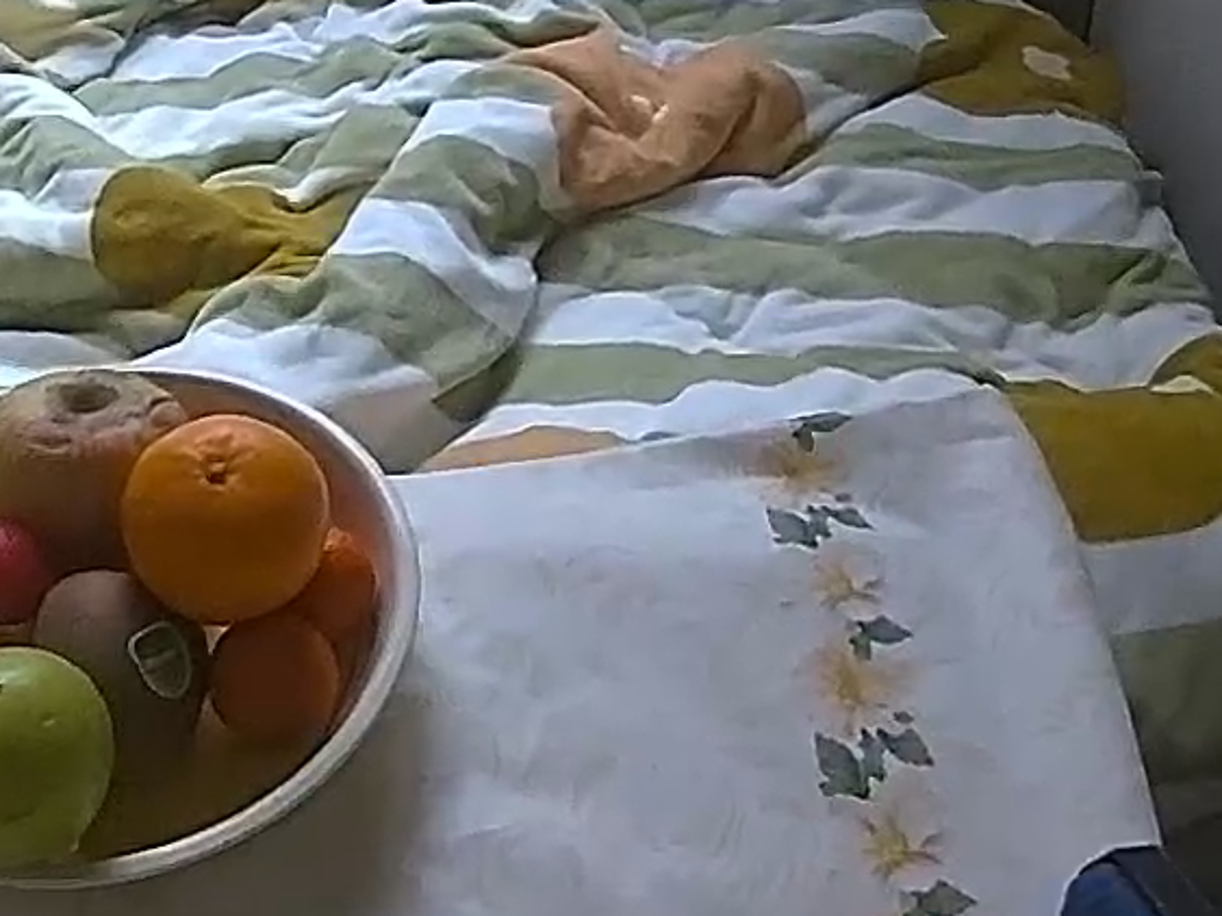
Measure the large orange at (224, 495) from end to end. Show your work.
Real size ≈ 5.9 cm
Endpoints: (224, 415), (224, 624)
Apparent size = 624 − 415 = 209 px
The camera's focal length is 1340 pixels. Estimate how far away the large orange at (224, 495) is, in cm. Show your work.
Depth = focal length × real size ÷ apparent size = 1340 × 5.9 ÷ 209 = 37.8 cm
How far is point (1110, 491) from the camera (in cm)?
61.1
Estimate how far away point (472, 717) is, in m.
0.400
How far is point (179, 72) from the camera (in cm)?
106.3
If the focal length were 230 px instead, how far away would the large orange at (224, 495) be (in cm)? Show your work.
Depth = focal length × real size ÷ apparent size = 230 × 5.9 ÷ 209 = 6.5 cm
